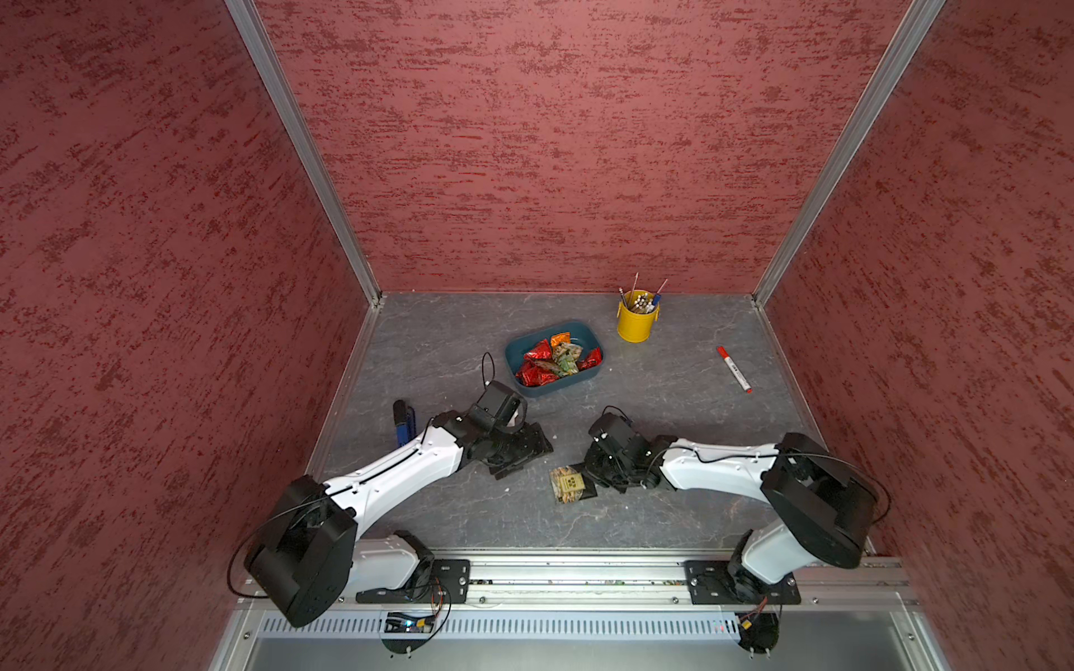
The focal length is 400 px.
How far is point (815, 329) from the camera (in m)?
1.04
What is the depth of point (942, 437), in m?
0.70
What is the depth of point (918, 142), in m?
0.74
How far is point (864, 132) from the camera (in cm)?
86.6
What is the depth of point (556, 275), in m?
1.22
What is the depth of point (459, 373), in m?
1.06
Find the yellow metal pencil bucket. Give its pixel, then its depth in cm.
(636, 312), 103.7 cm
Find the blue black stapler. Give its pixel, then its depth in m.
(404, 415), 0.946 m
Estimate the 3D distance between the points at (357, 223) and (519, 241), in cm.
43.4
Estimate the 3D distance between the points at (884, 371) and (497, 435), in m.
0.78
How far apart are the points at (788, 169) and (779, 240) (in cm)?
22.2
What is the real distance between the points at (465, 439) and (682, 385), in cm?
63.9
